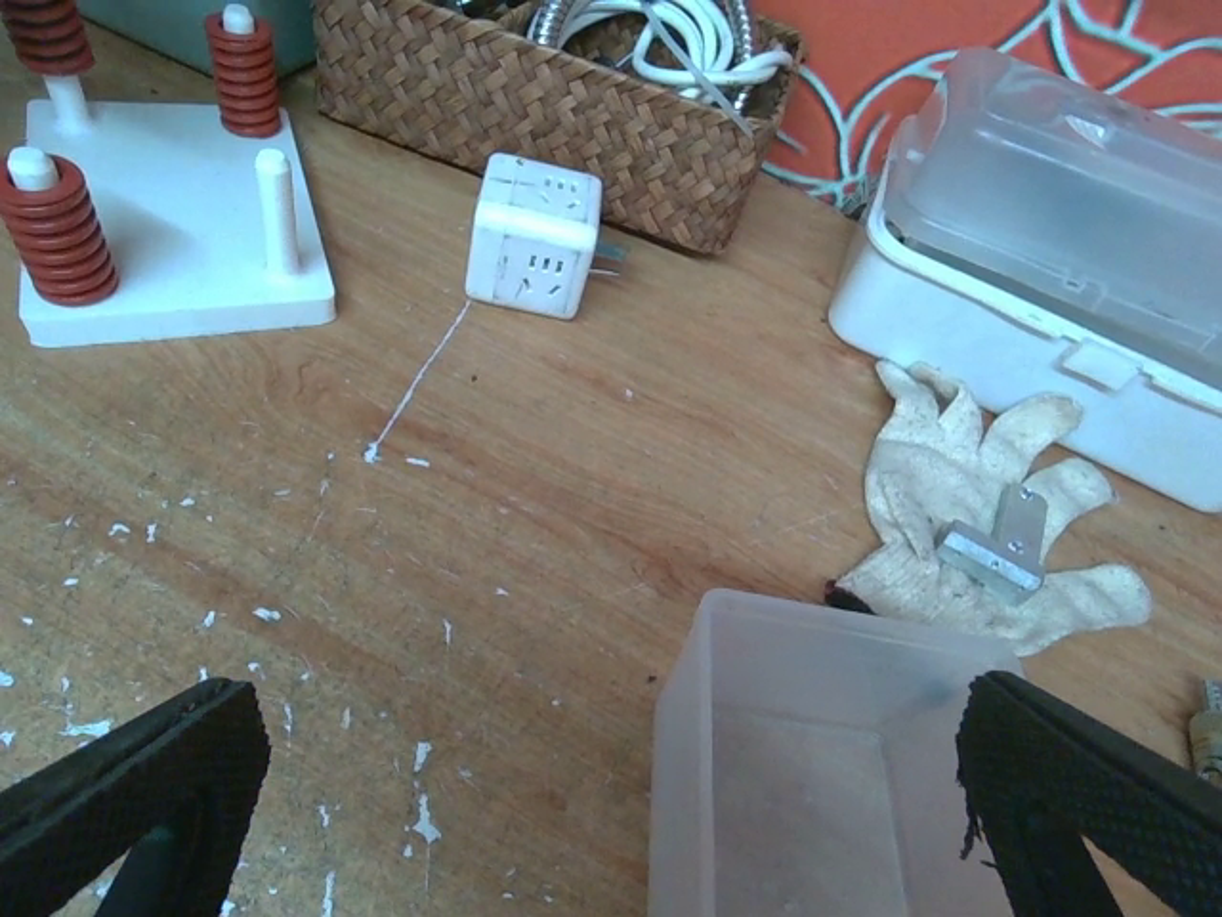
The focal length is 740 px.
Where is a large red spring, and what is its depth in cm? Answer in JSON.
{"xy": [48, 37], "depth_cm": 32.3}
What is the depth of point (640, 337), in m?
0.394
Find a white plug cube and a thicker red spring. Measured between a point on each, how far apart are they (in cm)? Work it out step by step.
White plug cube: pixel (537, 211), depth: about 34.2 cm
Thicker red spring: pixel (243, 58), depth: about 35.9 cm
Offset across the image: about 16.7 cm
Depth offset = 35.9 - 34.2 = 1.7 cm
Straight-line distance = sqrt(offset across the image^2 + depth offset^2) = sqrt(16.7^2 + 1.7^2) = 16.8 cm
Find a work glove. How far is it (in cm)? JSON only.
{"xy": [936, 472], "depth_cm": 37.6}
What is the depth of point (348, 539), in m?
0.282
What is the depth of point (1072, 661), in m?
0.334
